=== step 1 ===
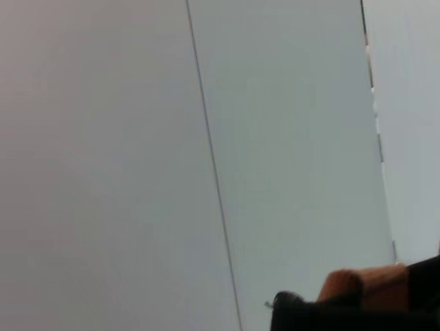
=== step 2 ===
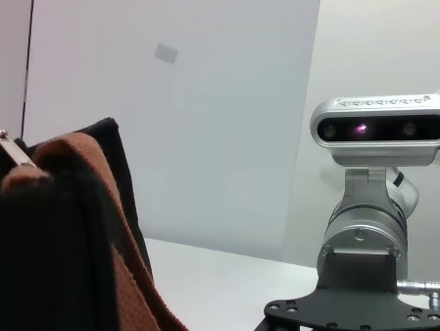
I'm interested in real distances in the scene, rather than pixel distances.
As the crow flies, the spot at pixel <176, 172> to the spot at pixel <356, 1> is 103.7 cm.
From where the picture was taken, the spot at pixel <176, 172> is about 88.4 cm away.
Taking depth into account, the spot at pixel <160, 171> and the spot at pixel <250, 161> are 13.5 cm apart.
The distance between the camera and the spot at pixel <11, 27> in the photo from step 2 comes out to 85.8 cm.
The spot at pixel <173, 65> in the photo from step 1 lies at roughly 59.6 cm from the camera.
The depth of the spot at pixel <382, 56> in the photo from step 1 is 93.7 cm.
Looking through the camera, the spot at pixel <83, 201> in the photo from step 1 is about 49.1 cm away.
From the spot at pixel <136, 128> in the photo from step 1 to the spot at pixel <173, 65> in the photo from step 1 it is 8.6 cm.
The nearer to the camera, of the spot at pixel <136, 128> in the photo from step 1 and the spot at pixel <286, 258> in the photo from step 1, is the spot at pixel <136, 128> in the photo from step 1.
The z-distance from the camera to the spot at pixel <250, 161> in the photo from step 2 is 86.5 cm.
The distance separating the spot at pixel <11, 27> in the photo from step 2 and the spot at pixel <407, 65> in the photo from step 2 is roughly 116.2 cm.
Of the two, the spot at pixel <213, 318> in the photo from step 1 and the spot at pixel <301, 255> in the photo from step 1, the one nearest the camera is the spot at pixel <213, 318> in the photo from step 1.
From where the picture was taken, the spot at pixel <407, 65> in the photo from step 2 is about 168.1 cm away.
